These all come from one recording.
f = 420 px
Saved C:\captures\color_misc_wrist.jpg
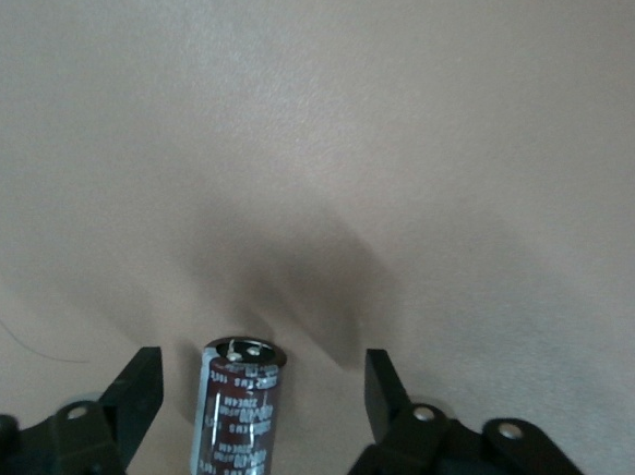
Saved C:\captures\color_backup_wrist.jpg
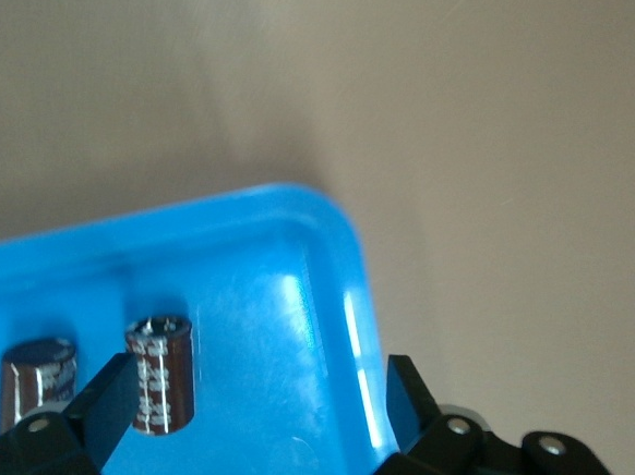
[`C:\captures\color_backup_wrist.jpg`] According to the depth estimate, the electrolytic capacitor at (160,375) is 7 inches from the camera.
